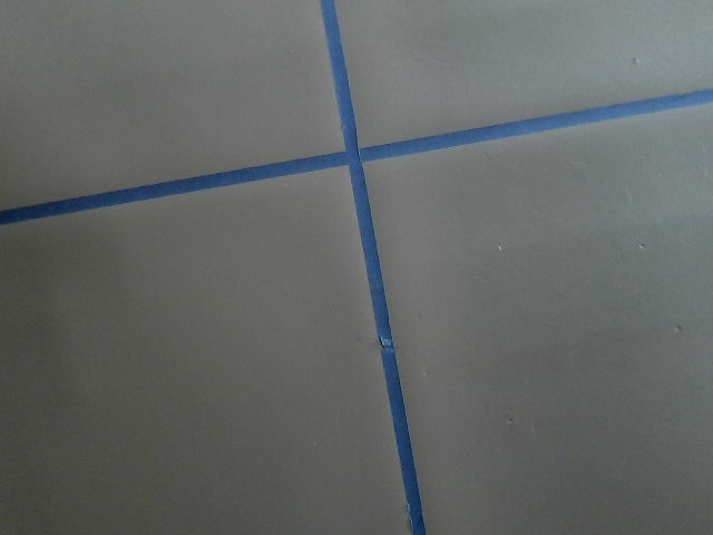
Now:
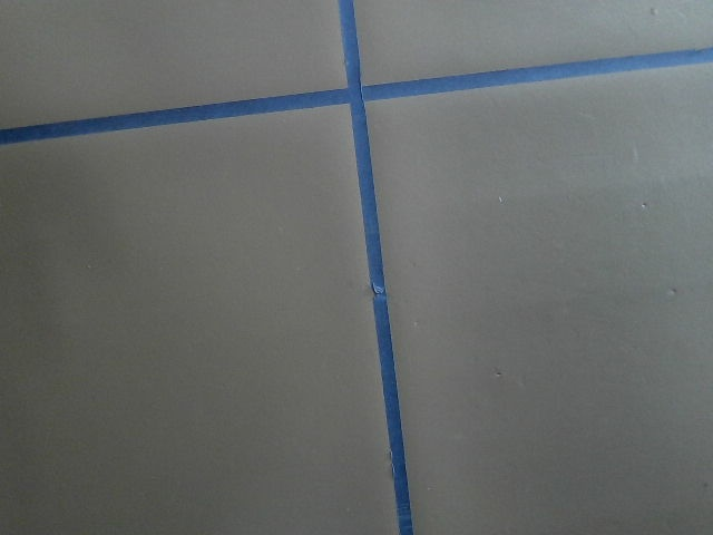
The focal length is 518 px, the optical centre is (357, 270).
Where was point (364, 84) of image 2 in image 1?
[362, 146]
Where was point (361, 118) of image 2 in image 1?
[360, 178]
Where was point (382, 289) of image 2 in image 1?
[390, 341]
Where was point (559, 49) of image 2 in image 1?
[547, 102]
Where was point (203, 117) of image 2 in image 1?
[208, 186]
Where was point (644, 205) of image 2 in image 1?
[642, 246]
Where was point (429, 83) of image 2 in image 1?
[423, 141]
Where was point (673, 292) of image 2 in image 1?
[678, 330]
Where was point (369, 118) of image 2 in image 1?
[368, 178]
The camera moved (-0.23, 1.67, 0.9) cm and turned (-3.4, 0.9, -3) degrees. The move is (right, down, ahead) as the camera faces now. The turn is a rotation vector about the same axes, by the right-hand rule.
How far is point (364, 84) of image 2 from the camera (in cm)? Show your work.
In image 1: (362, 146)
Lens distortion: small
With the camera's turn undone = (362, 146) rotated by (3.4, -0.9, 3) degrees = (361, 113)
Parallax in y = 113 − 84 = 29 px
Pixels from centre = 113 − 270 = -157 px
Depth = (focal length × move down − pixels from centre × move ahead) / parallax = (518 × 1.67 − (-157) × 0.9) / 29 = (865.06 − (-141.3)) / 29 = 1006.36 / 29 = 34.7 cm
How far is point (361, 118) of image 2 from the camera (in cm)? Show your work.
In image 1: (360, 178)
Lens distortion: small
With the camera's turn undone = (360, 178) rotated by (3.4, -0.9, 3) degrees = (358, 146)
Parallax in y = 146 − 118 = 28 px
Pixels from centre = 146 − 270 = -124 px
Depth = (focal length × move down − pixels from centre × move ahead) / parallax = (518 × 1.67 − (-124) × 0.9) / 28 = (865.06 − (-111.6)) / 28 = 976.66 / 28 = 34.9 cm
